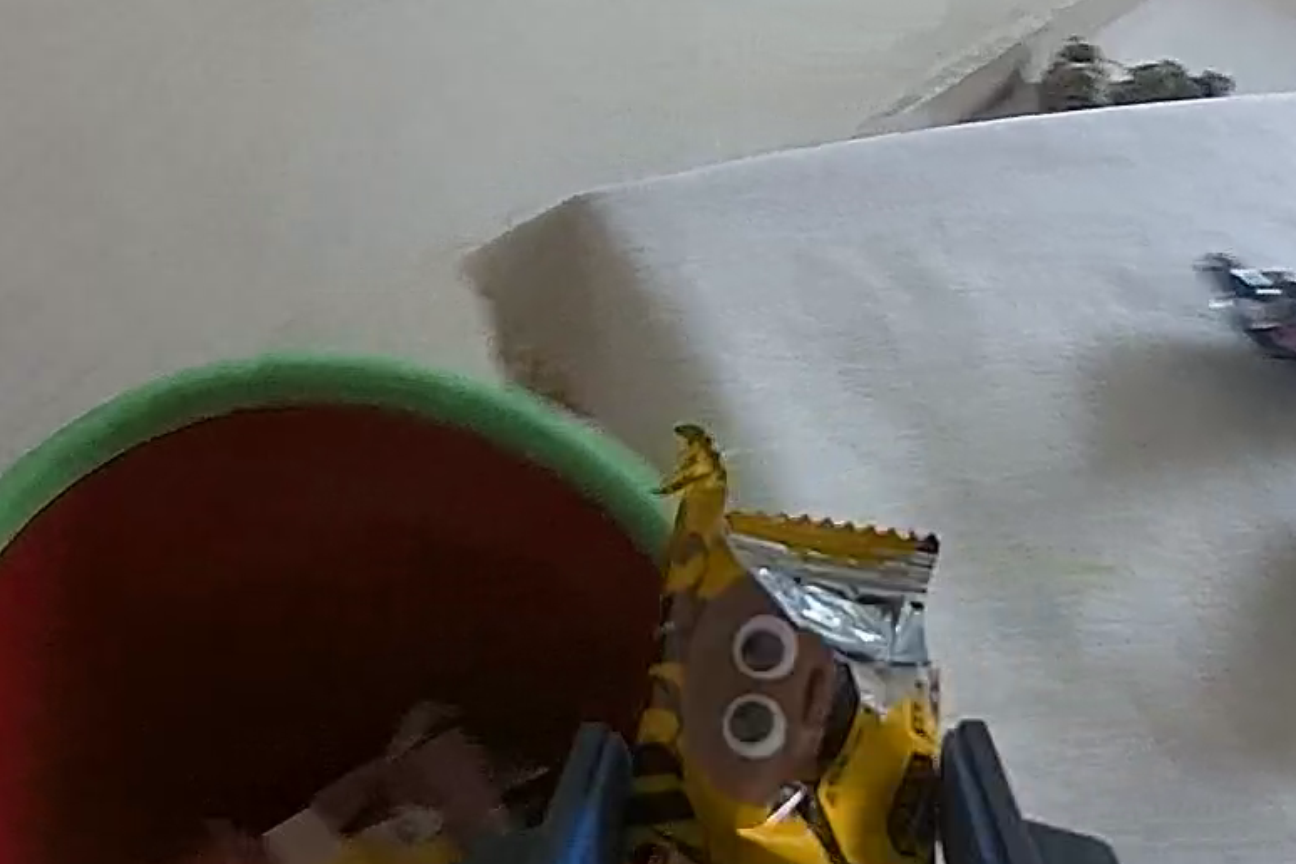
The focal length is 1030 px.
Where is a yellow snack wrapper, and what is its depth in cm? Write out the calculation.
Pixel: (789, 745)
Endpoints: (639, 734), (936, 772)
Size in the image = sqrt((936 - 639)**2 + (772 - 734)**2) = 299 px
Real size ~ 3.3 cm
Depth = focal length * real size / size in the image = 1030 * 3.3 / 299 = 11.4 cm
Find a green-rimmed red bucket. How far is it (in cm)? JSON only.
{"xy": [193, 610], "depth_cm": 28.1}
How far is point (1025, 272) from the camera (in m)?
0.344
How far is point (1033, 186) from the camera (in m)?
0.374
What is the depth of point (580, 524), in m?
0.254
